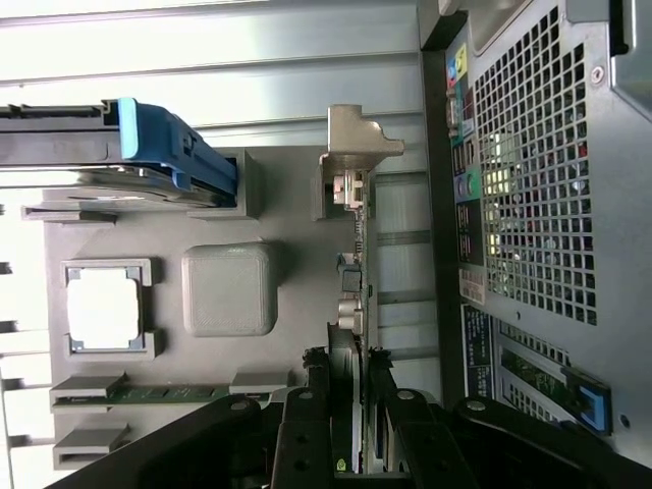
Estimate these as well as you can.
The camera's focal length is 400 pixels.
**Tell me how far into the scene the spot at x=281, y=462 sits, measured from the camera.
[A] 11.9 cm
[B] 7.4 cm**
[B] 7.4 cm

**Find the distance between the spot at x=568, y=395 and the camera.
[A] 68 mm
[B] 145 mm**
[B] 145 mm

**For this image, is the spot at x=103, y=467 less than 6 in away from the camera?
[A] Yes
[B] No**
[A] Yes

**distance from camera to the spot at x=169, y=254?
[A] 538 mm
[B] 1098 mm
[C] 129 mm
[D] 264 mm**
[D] 264 mm

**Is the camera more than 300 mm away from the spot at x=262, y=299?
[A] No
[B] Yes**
[A] No

